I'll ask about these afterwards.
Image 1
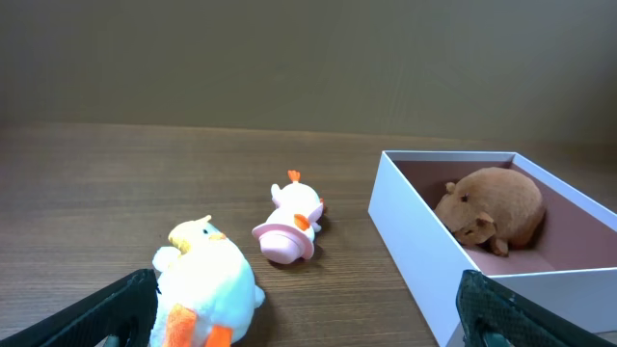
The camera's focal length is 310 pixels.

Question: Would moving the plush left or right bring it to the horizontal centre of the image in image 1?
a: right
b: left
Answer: b: left

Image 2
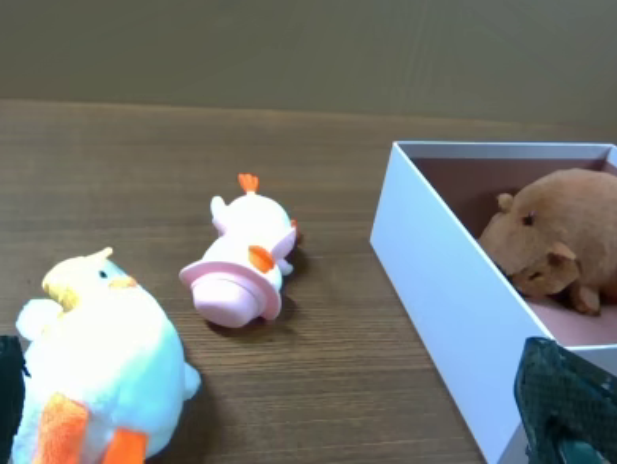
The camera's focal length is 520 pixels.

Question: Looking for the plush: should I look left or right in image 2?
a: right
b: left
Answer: a: right

